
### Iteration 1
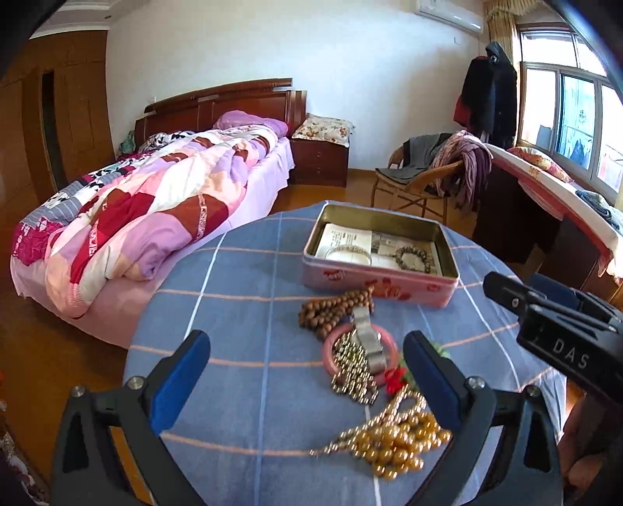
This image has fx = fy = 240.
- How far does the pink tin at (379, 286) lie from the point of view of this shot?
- 10.8 inches
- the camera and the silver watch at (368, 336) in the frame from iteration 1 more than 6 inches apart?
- Yes
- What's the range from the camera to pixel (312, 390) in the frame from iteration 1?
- 7.8 inches

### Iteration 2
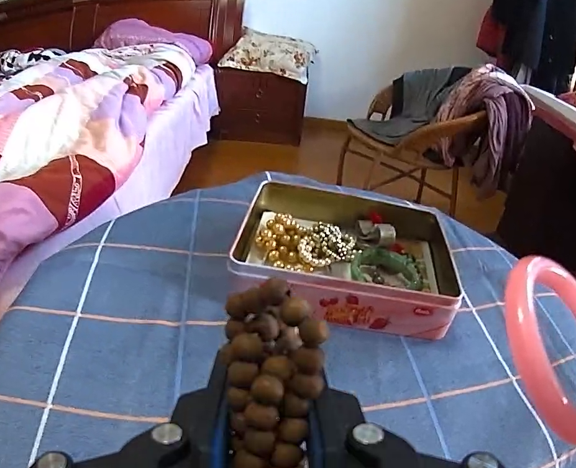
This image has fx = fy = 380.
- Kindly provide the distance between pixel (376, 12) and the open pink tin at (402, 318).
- 95.8 inches
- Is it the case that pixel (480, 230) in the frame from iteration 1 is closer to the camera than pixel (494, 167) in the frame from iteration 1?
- No
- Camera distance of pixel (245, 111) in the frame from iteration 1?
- 74.6 inches
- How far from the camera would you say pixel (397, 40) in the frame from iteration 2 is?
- 87.9 inches
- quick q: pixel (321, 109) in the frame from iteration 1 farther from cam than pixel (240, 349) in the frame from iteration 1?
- Yes
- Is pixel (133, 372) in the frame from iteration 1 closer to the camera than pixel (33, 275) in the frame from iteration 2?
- Yes
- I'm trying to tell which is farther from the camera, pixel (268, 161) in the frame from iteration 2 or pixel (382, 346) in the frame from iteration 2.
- Pixel (268, 161) in the frame from iteration 2
